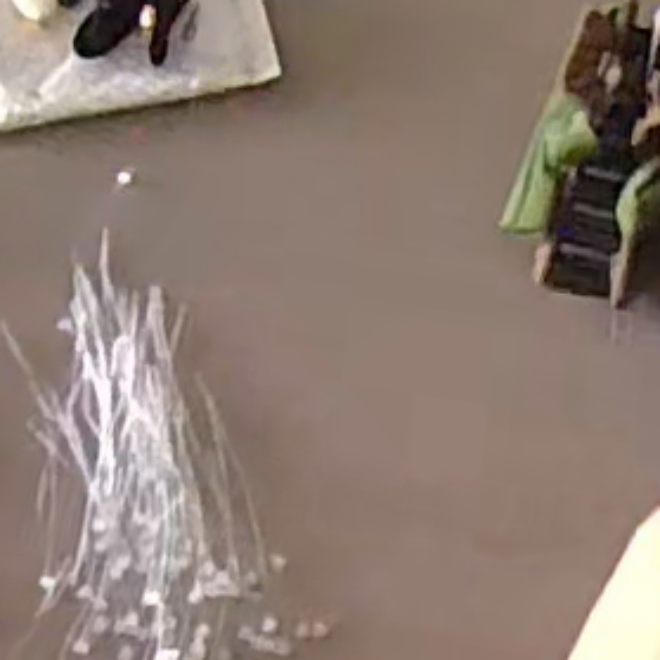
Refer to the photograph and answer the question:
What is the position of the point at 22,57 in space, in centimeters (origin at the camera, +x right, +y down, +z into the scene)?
(-12.4, -11.0, 56.2)

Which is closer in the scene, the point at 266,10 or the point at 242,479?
the point at 242,479

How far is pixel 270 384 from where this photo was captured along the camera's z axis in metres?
0.516

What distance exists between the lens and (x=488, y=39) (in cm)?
57.8

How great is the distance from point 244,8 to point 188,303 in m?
0.132

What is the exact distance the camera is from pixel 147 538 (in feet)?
1.608

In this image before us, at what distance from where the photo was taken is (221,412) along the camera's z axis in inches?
20.03

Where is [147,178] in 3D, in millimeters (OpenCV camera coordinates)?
(-71, -59, 547)

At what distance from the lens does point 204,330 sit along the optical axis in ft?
1.712

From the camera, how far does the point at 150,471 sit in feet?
1.637

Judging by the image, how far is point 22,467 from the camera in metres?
0.501

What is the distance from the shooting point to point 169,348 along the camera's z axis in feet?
1.701

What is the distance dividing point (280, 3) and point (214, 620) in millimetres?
252

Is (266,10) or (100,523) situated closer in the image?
(100,523)

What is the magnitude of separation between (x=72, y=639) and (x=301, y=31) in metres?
0.255

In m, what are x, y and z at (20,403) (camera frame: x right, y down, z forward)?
(-0.112, 0.026, 0.510)

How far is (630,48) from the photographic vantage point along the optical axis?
1.706 ft

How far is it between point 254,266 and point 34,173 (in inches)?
3.78

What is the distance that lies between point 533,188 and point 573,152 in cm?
2.3

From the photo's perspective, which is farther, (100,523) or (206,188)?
(206,188)

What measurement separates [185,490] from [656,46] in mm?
230
